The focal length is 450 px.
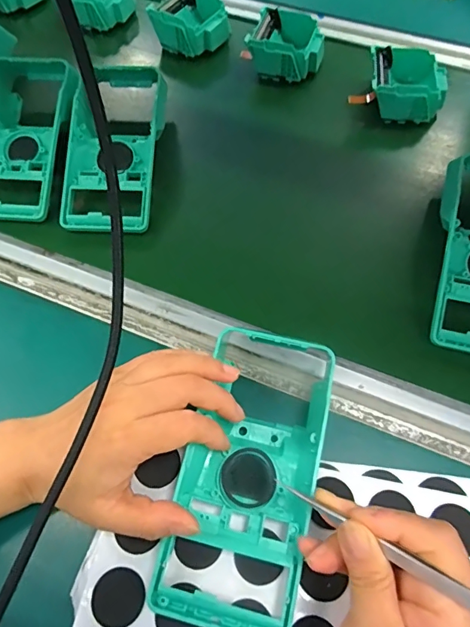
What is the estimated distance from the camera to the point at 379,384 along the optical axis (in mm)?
344

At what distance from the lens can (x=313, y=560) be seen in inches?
9.00

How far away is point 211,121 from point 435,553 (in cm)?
44.7

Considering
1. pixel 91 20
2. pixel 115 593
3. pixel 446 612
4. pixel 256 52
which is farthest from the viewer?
pixel 91 20

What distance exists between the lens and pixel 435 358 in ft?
1.213

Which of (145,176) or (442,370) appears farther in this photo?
(145,176)

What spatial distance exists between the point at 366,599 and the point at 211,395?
129 millimetres

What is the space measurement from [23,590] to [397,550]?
22.8cm

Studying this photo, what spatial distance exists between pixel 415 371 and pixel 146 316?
0.226m

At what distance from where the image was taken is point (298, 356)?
0.352m

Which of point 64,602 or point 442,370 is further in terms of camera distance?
point 442,370

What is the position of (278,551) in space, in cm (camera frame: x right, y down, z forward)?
(2.5, 13.5, 25.5)

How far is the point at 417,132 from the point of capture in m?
0.478

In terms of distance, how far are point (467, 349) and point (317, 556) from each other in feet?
0.690

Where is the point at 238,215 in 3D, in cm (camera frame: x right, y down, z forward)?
(0.3, -9.7, 44.6)

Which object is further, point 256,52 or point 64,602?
point 256,52

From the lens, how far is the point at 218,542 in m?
0.258

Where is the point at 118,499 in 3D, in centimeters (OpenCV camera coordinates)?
(-6.7, 10.6, 25.8)

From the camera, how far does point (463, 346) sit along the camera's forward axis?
1.158 feet

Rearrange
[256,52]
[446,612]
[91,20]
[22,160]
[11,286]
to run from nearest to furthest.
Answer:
[446,612]
[11,286]
[22,160]
[256,52]
[91,20]

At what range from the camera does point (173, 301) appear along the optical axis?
14.86 inches

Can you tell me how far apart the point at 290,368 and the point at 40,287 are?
0.223 m

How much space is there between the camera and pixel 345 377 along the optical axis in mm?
345
